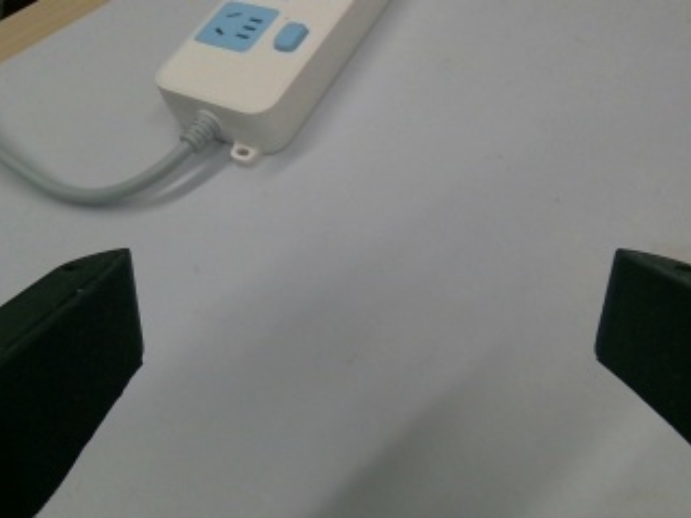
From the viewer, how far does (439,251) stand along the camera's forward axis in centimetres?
19.2

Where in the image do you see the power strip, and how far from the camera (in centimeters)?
(273, 61), 22.0 centimeters

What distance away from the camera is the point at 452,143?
0.22 metres

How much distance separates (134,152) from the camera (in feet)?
0.80

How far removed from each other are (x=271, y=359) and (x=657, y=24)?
253 millimetres

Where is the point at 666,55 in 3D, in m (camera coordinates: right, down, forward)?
(0.156, -0.099, 0.230)

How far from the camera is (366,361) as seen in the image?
174 mm

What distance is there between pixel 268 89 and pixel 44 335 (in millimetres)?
172

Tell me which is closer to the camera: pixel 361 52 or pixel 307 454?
pixel 307 454

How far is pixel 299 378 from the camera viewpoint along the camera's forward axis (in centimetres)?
17.4

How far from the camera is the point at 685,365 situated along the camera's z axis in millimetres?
77

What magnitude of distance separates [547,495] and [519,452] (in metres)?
0.01

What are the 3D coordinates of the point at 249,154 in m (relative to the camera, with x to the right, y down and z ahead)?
(-0.047, -0.051, 0.228)

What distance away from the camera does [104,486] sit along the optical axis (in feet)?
0.54

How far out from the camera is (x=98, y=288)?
0.251 ft

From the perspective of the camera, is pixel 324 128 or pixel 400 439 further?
pixel 324 128

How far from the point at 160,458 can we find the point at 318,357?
2.63 inches

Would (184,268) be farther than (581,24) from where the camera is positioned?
No
